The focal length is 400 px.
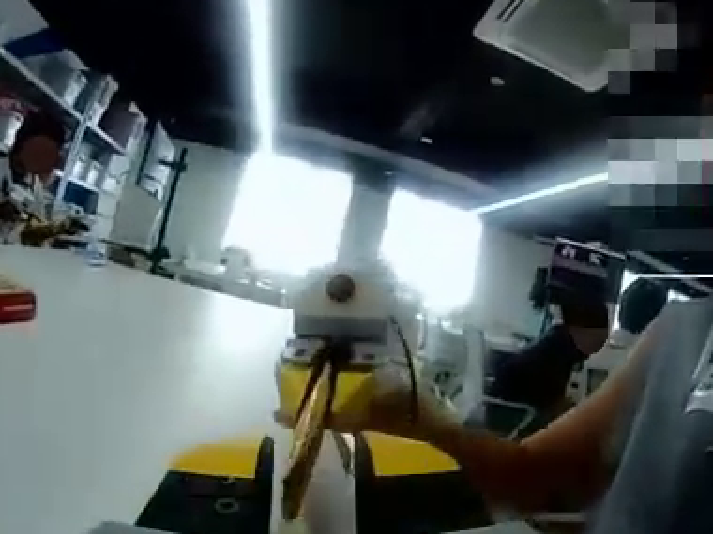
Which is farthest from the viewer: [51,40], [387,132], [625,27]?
[387,132]

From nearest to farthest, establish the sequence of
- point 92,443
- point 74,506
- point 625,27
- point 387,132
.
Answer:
point 74,506, point 92,443, point 625,27, point 387,132

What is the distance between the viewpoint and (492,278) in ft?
16.423

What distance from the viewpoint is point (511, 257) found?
508.6 centimetres

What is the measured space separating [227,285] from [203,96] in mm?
2429

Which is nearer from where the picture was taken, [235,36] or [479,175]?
[235,36]

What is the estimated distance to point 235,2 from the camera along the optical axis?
242.9 cm

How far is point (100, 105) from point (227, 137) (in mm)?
1918

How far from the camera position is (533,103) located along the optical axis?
2870 mm

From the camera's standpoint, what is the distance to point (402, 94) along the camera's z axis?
10.925 ft

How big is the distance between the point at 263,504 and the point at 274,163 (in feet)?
16.521

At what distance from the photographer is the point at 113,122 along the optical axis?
3.648 m

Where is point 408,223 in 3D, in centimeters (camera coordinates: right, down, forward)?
(64.9, -53.8, 495.4)

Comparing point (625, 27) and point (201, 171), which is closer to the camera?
point (625, 27)

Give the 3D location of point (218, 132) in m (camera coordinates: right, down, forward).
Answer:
(-1.766, -1.745, 4.710)

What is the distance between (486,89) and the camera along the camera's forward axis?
2.896 metres

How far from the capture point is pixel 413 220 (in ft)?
16.308

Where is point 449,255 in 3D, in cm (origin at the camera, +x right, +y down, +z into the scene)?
(118.1, -13.8, 496.6)

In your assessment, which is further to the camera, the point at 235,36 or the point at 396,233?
the point at 396,233

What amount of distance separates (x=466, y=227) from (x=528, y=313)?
56.93 inches

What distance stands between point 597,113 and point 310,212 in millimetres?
3394

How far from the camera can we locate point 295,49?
9.697ft

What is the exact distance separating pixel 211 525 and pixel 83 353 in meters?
0.564
